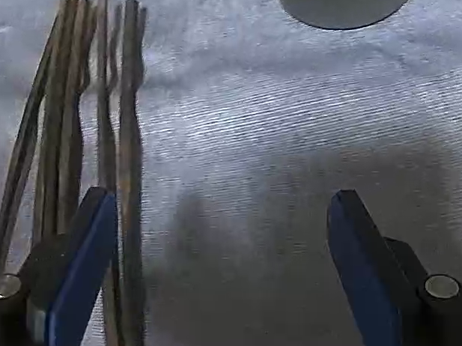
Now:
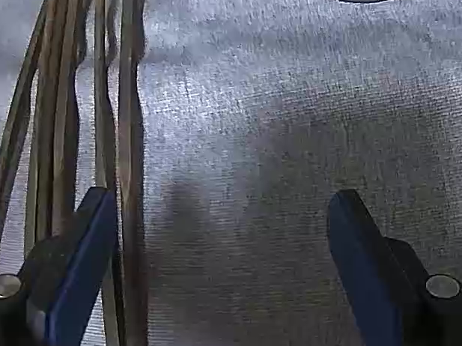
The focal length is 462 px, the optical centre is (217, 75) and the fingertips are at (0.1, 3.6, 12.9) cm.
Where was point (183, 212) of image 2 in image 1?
[177, 222]
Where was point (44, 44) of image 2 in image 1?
[50, 74]
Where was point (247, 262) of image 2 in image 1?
[238, 268]
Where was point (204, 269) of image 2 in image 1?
[197, 275]
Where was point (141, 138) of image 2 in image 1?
[139, 156]
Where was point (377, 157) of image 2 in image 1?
[354, 169]
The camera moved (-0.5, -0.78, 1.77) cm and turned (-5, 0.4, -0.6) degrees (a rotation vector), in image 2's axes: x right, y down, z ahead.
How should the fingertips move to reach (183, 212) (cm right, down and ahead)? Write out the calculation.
In image 1: (177, 222)
Lens distortion: small
Without the rotation = (177, 222) rotated by (5, -0.4, 0.6) degrees = (173, 178)
Shift in y = 178 - 212 = -34 px
Pixels from centre = 178 - 75 = 103 px
Depth = (focal length × move down - pixels from centre × move ahead) / shift = (462 × (-0.78) - 103 × 1.77) / (-34) = (-360.36 - 182.31) / (-34) = -542.67 / (-34) = 16.0 cm
Right of the camera ≈ -1.2 cm
Down from the camera ≈ 4.9 cm
From the fingertips = (right, down, depth) - fingertips = (-1.2, 4.9, 16.0) - (0.1, 3.6, 12.9) = (-1.3, 1.3, 3.1) cm
Would closing now pinch that exact spot? no
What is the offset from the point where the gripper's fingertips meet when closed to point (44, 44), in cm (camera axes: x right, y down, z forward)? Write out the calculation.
In image 1: (50, 74)
Lens distortion: small
Without the rotation = (50, 74) rotated by (5, -0.4, 0.6) degrees = (46, 32)
Shift in y = 32 - 44 = -12 px
Pixels from centre = 32 - 75 = -43 px
Depth = (focal length × move down - pixels from centre × move ahead) / shift = (462 × (-0.78) - (-43) × 1.77) / (-12) = (-360.36 - (-76.11)) / (-12) = -284.25 / (-12) = 23.7 cm
Right of the camera ≈ -9.3 cm
Down from the camera ≈ -1.7 cm
From the fingertips = (right, down, depth) - fingertips = (-9.3, -1.7, 23.7) - (0.1, 3.6, 12.9) = (-9.4, -5.3, 10.8) cm
Would closing now pinch that exact spot? no
